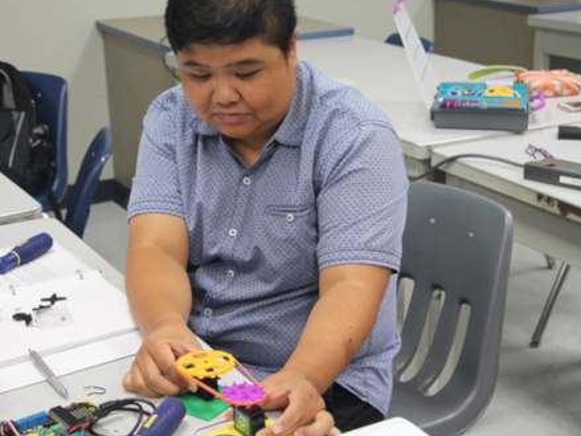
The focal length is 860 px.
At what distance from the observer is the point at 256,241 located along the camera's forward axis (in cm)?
133

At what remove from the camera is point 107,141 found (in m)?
2.36

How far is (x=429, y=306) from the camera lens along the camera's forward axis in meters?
1.72

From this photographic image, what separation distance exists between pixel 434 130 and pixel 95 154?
0.91m

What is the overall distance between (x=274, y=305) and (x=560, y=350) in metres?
1.61

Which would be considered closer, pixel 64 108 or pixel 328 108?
pixel 328 108

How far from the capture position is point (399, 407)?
5.17 ft

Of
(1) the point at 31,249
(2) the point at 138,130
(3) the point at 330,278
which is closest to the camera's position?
(3) the point at 330,278

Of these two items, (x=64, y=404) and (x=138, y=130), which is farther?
(x=138, y=130)

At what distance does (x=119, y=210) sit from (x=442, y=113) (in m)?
2.19

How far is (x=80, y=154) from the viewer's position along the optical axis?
408 centimetres

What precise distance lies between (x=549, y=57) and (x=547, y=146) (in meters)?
2.22

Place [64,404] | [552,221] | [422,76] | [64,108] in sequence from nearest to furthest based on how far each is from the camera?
[64,404]
[552,221]
[422,76]
[64,108]

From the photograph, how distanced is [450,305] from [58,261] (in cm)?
72

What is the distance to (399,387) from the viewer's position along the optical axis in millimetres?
1657

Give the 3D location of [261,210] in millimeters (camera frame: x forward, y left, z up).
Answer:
(1336, 45, 12)

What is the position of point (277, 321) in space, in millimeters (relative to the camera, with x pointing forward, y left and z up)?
(1347, 21, -161)

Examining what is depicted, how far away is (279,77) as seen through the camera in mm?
1224

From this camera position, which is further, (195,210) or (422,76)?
(422,76)

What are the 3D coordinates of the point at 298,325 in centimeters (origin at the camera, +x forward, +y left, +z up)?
(135, -1, -17)

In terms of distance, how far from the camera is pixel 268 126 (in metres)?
1.33

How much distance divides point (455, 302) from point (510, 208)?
0.42 meters

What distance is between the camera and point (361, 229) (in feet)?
4.09
